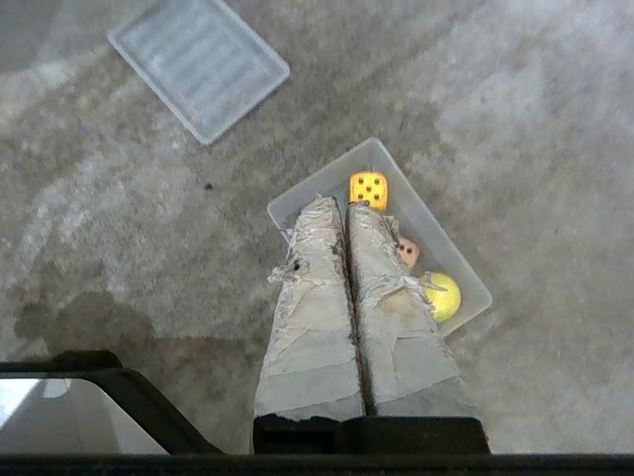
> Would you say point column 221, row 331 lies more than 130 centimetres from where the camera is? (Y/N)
N
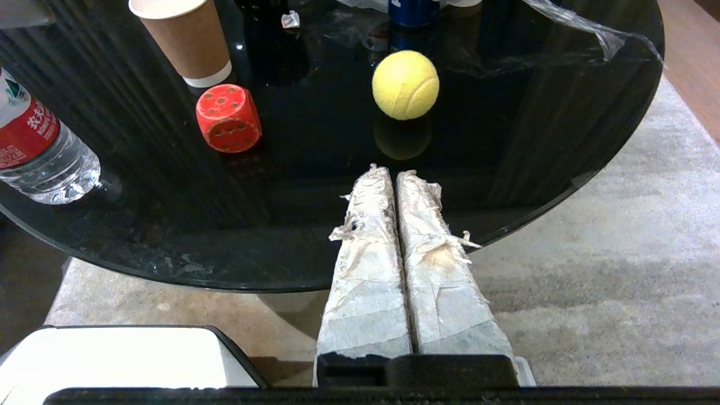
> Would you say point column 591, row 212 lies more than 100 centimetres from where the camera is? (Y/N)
N
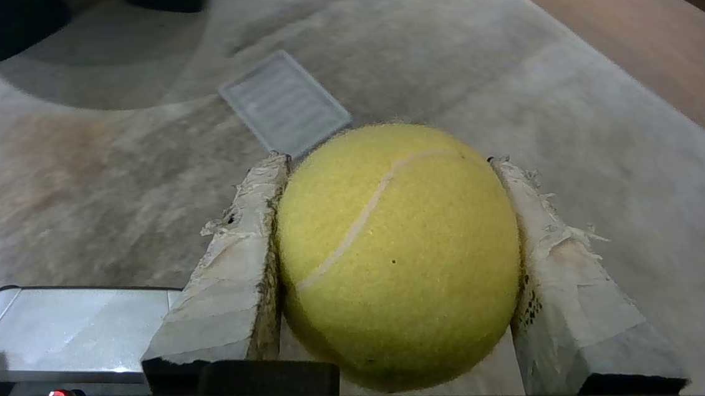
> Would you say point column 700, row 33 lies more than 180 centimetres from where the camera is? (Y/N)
N
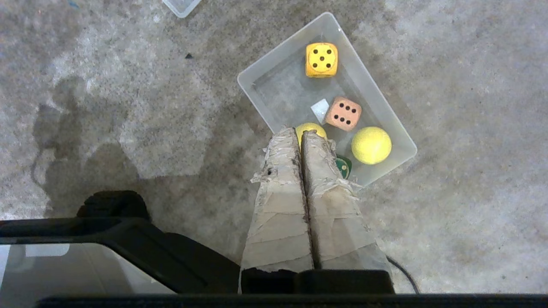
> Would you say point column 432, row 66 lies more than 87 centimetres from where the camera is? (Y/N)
N
